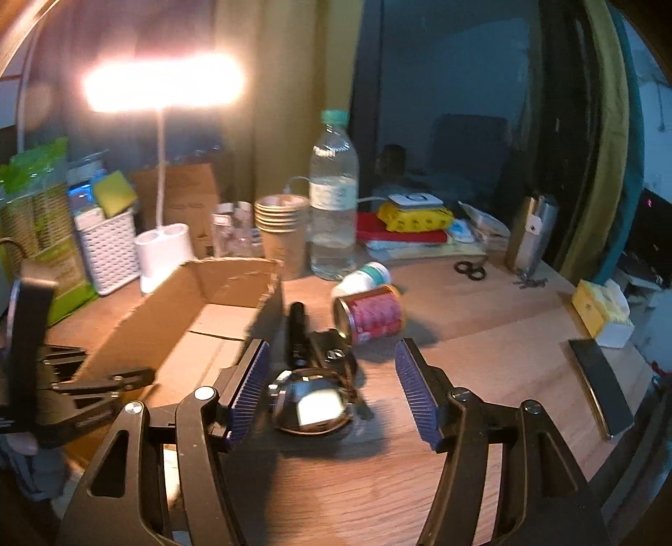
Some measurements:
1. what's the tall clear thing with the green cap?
It's a large clear plastic bottle.
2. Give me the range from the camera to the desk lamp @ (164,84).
Looks like 15.6 centimeters.
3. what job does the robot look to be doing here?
Probably packing tabletop items into a box.
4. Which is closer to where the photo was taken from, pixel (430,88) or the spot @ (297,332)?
Pretty sure it's the spot @ (297,332).
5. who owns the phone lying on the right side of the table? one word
Unknown
